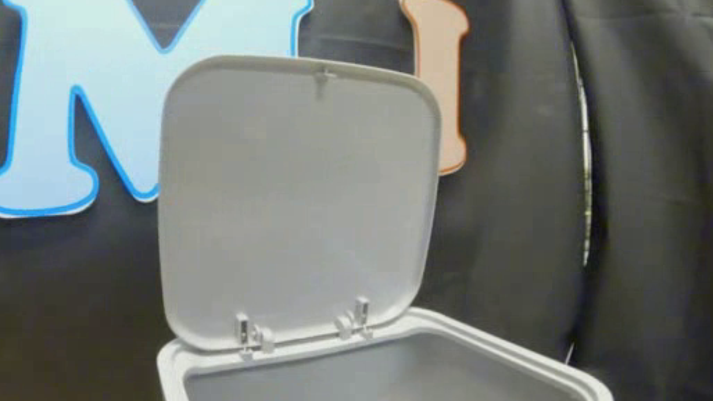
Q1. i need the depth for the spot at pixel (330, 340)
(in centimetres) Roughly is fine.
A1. 31 cm

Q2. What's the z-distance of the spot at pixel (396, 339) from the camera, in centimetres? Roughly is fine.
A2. 33 cm

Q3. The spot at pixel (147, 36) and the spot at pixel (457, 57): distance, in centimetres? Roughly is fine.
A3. 49 cm

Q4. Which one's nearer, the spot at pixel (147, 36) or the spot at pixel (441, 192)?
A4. The spot at pixel (147, 36)

